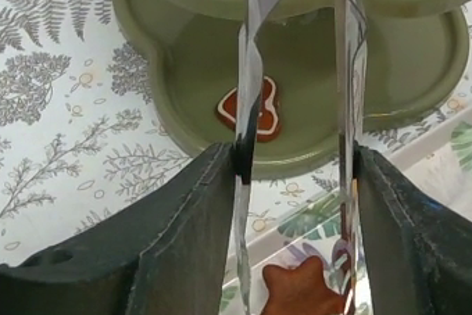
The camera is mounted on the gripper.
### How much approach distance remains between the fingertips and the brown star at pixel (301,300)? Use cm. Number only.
2.8

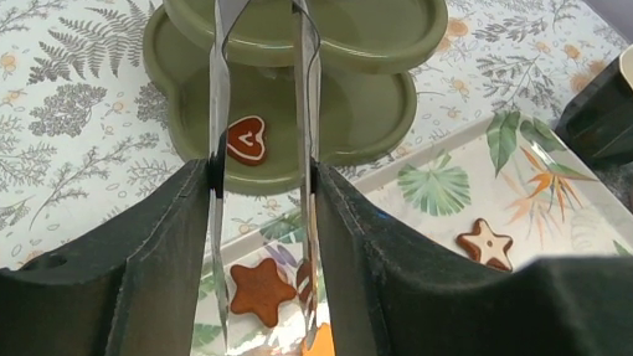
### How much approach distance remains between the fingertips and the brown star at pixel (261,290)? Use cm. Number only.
4.9

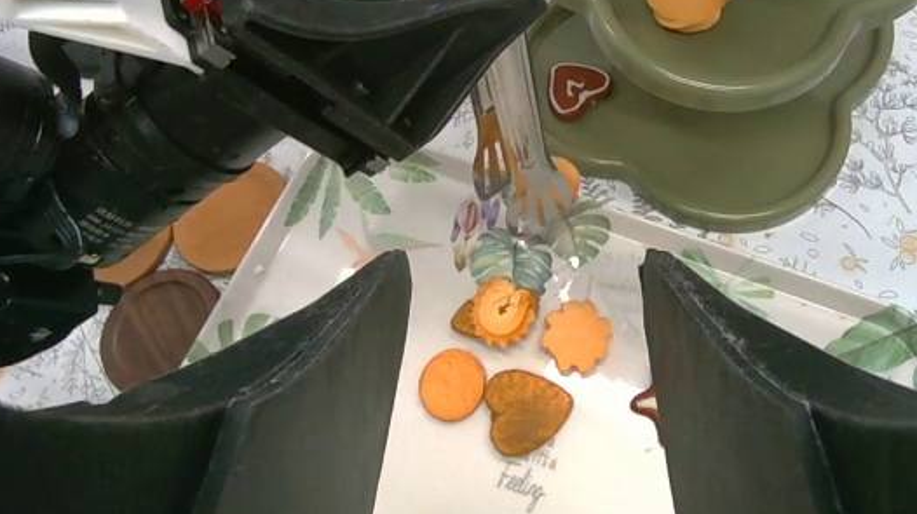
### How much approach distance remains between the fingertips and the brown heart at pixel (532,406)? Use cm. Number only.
7.7

